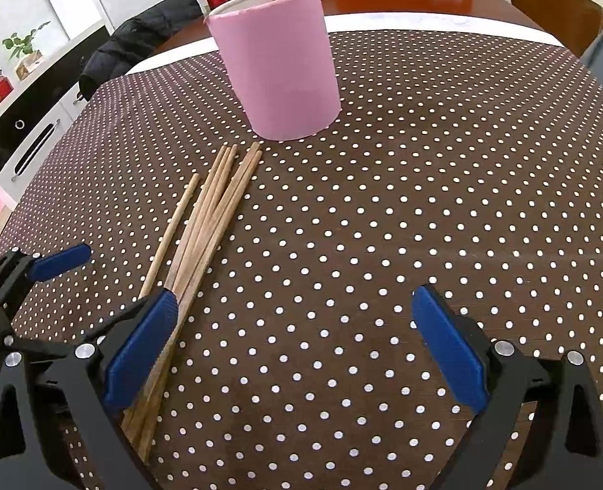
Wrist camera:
Relative to the camera, the surface at 355,423 sits at a depth of 11.7 centimeters.
Relative to the camera, the surface at 495,18 sits at a depth of 28.7 centimeters.
Relative to the camera, the surface at 266,30 sits at a depth of 14.3 centimeters.
Relative to the camera, the surface at 427,190 sits at a depth of 16.9 centimeters.
Relative to the camera, the surface at 157,394 sits at a depth of 13.8 centimeters.
Relative to the camera, the surface at 395,448 sits at a depth of 10.6 centimeters.
Seen from the camera, the surface at 74,299 lies at a depth of 18.9 centimeters.
